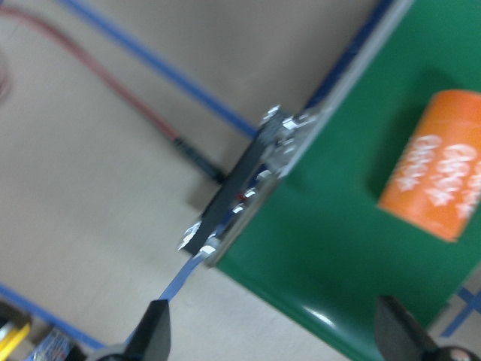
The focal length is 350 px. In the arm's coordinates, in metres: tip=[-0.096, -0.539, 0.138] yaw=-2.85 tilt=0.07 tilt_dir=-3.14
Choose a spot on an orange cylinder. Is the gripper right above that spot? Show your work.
Orange cylinder: at (433, 188)
Spot straight below the gripper: (254, 253)
Offset right in the picture ≈ 0.106 m
Offset up in the picture ≈ 0.044 m
Picture right, in the arm's axes = (cos(yaw), sin(yaw)) = (cos(-2.85), sin(-2.85)) = (-0.958, -0.287)
Picture up, in the arm's axes = (-sin(yaw), cos(yaw)) = (0.287, -0.958)
Move = offset right * picture right + offset up * picture up = 0.106 * (-0.958, -0.287) + 0.044 * (0.287, -0.958) = (-0.089, -0.073) m
New position = tip + move = (-0.096, -0.539) + (-0.089, -0.073) = (-0.185, -0.612) m
Distance to move = sqrt((-0.089)^2 + (-0.073)^2) = 0.115 m
Lined up (within 0.02 m)? 0.115 >= 0.02, so no
